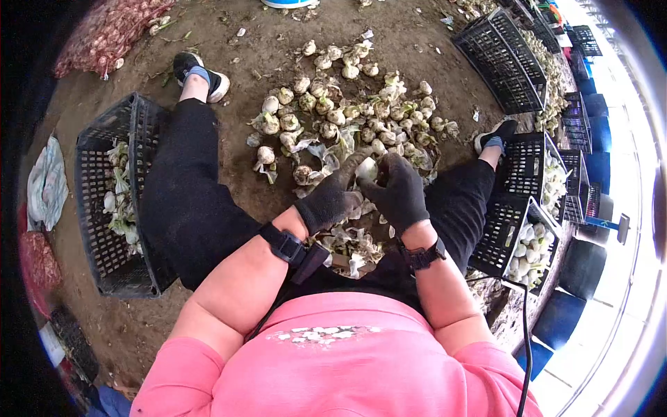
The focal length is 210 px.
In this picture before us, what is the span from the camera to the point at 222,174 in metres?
0.51

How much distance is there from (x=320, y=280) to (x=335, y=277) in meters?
0.04

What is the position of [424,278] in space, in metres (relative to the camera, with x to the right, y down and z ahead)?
(0.129, 0.100, 0.313)

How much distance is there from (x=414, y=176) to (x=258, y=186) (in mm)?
402

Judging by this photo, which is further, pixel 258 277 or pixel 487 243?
pixel 487 243

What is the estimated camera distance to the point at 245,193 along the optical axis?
1.737 ft

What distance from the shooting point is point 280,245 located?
0.27 meters

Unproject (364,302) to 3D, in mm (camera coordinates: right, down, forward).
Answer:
(30, 123, 283)

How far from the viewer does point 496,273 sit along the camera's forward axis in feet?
1.67

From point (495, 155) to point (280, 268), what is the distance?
74.0 cm

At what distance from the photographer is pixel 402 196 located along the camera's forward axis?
1.051 feet

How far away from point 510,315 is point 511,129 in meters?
0.96

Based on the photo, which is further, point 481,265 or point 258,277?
point 481,265

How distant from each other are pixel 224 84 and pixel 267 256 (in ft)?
1.55

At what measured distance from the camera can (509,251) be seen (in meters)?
0.50

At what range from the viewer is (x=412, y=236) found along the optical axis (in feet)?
1.01

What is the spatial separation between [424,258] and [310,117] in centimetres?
44.7

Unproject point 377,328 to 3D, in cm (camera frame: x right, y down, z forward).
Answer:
(3.7, 12.6, 21.1)

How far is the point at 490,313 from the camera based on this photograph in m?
0.85

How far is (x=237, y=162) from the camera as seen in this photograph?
1.671ft
